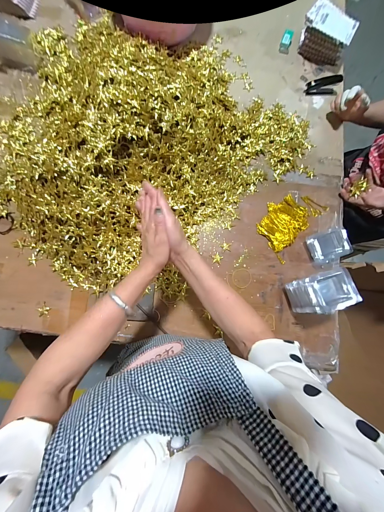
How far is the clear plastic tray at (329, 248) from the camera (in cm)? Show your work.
Edge pixels: (309, 253), (348, 240)
True span ~ 11.7 cm
Span in pixels = sqrt((348 - 309)**2 + (253 - 240)**2) = 41 px
Focal length ~ 210 px
Depth = focal length * true span / span in pixels = 210 * 11.7 / 41 = 59.9 cm
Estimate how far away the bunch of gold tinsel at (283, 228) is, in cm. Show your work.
Edge pixels: (307, 208), (271, 248)
True span ~ 15.7 cm
Span in pixels = sqrt((307 - 271)**2 + (248 - 208)**2) = 54 px
Depth = focal length * true span / span in pixels = 210 * 15.7 / 54 = 61.1 cm
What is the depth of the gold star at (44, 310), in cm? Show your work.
Edge pixels: (39, 317), (50, 307)
True span ~ 3.8 cm
Span in pixels = sqrt((50 - 39)**2 + (317 - 307)**2) = 15 px
Depth = focal length * true span / span in pixels = 210 * 3.8 / 15 = 53.2 cm
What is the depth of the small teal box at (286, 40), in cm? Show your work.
Edge pixels: (290, 29), (282, 53)
True span ~ 8.2 cm
Span in pixels = sqrt((290 - 282)**2 + (53 - 29)**2) = 25 px
Depth = focal length * true span / span in pixels = 210 * 8.2 / 25 = 68.9 cm
